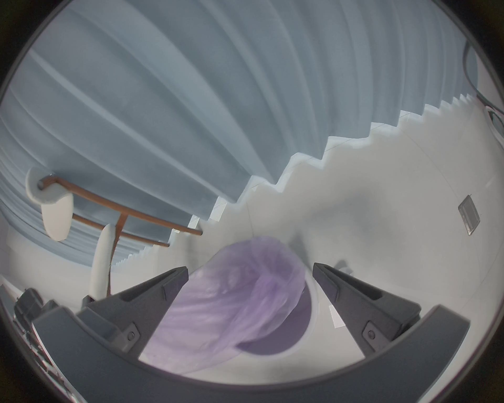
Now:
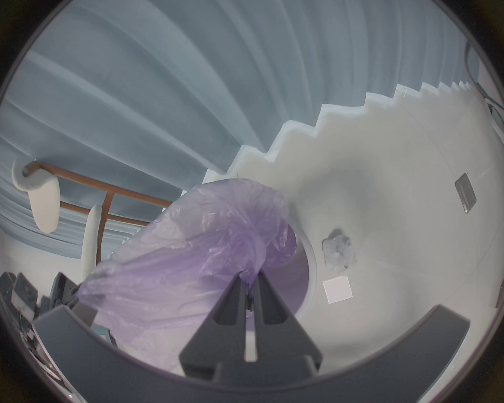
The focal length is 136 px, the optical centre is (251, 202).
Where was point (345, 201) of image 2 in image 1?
[349, 232]
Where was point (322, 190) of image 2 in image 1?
[328, 222]
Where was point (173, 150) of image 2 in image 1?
[187, 178]
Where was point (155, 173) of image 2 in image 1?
[168, 199]
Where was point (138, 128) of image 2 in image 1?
[154, 157]
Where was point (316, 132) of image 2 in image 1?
[323, 164]
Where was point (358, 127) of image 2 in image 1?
[362, 158]
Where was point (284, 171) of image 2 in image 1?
[291, 202]
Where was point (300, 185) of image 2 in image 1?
[307, 216]
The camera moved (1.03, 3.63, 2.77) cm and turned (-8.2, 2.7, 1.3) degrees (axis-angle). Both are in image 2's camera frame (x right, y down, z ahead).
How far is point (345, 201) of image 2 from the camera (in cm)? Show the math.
In image 1: (349, 232)
Lens distortion: too large to triangulate
Estimated depth ~ 36.3 cm
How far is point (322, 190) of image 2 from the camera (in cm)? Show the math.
In image 1: (328, 222)
Lens distortion: too large to triangulate
Estimated depth ~ 40.2 cm
